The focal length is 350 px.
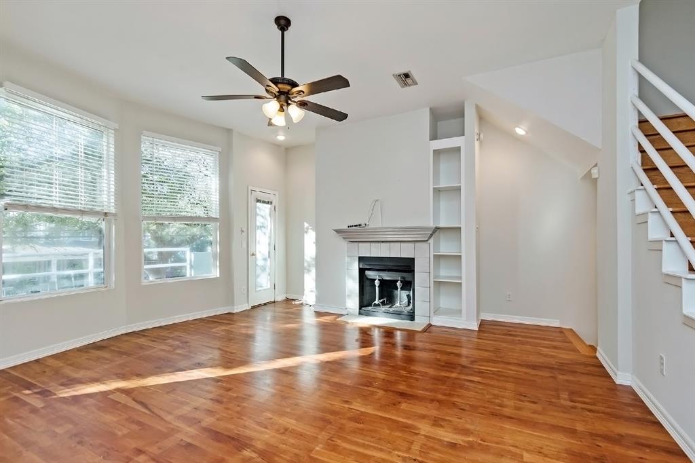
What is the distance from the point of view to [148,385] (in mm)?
2885

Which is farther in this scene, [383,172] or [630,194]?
[383,172]

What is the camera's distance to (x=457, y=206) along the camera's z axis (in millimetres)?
5246

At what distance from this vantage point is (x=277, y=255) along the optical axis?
6.76m

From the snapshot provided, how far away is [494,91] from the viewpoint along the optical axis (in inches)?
154

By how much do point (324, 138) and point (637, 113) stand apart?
13.5ft

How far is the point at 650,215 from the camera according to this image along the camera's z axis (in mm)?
2438

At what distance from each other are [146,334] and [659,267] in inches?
208

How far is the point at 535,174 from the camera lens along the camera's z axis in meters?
4.92

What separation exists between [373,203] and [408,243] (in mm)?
830

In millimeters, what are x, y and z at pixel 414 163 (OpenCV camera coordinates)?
(974, -984, 5035)

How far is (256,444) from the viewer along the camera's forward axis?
206 centimetres

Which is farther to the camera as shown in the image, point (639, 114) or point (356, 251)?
point (356, 251)

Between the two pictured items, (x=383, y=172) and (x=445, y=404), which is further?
(x=383, y=172)

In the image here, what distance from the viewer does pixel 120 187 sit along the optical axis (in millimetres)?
4531

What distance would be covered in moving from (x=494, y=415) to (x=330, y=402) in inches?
45.1

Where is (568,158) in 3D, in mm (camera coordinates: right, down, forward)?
(2825, -933, 4418)

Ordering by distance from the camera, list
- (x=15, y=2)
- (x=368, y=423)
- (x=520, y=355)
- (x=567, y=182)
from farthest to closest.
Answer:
(x=567, y=182) > (x=520, y=355) > (x=15, y=2) > (x=368, y=423)

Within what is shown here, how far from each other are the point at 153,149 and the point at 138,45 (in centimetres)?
188

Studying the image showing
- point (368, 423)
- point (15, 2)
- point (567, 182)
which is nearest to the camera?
point (368, 423)

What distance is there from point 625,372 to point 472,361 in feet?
3.93

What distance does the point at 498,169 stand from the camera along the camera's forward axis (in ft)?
17.0

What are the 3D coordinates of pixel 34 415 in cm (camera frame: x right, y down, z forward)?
(-218, 129, 241)
